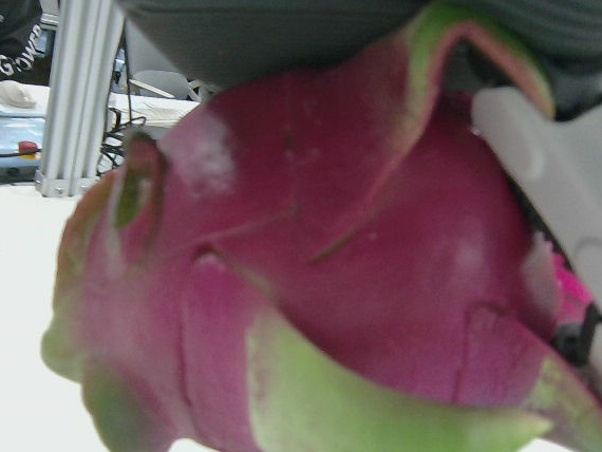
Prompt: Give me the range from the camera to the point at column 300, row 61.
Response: That's 8.6 centimetres.

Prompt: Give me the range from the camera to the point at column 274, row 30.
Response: Looks like 7.9 centimetres.

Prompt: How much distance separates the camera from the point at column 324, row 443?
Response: The camera is 8.0 centimetres from the point at column 324, row 443.

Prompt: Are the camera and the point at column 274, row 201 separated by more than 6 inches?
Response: no

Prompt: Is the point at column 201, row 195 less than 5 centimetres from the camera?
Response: no

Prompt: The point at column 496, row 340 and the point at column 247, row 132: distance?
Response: ~5.7 centimetres

